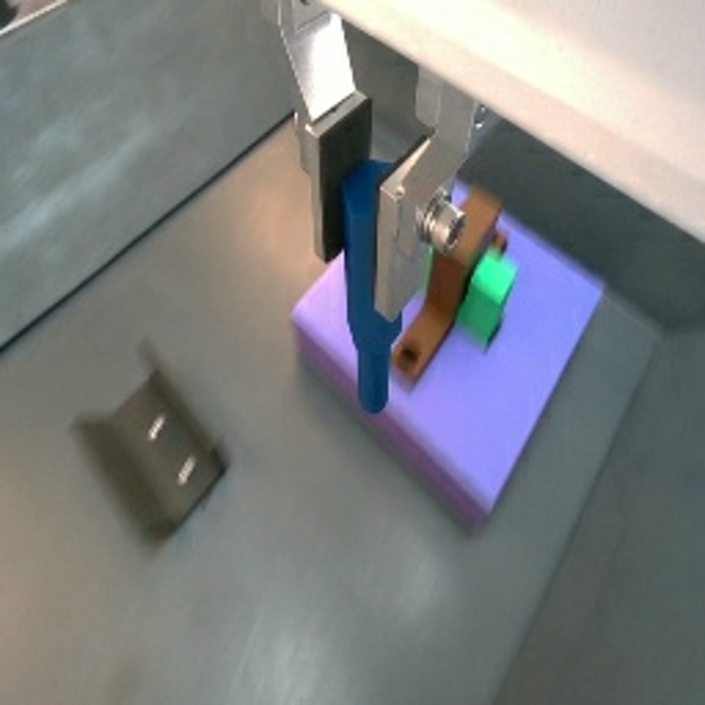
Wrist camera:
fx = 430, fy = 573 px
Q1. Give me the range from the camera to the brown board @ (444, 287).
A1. 38.7 cm

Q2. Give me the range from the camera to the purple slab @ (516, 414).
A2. 38.1 cm

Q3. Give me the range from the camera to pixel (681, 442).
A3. 37.7 cm

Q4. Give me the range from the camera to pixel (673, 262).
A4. 45.3 cm

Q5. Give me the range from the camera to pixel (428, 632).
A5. 35.8 cm

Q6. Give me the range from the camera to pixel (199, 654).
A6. 35.1 cm

